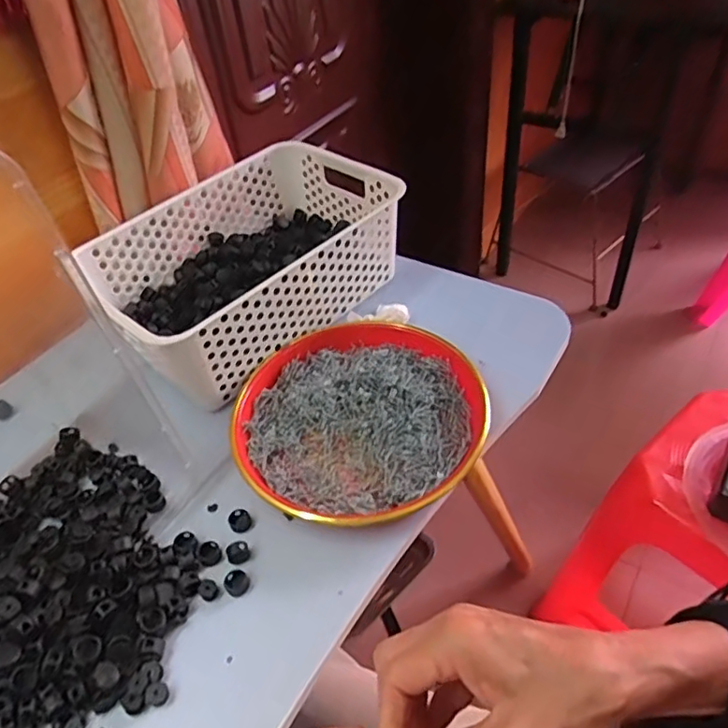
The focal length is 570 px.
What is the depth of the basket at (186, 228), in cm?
60.9
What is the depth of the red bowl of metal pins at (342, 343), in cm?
50.7
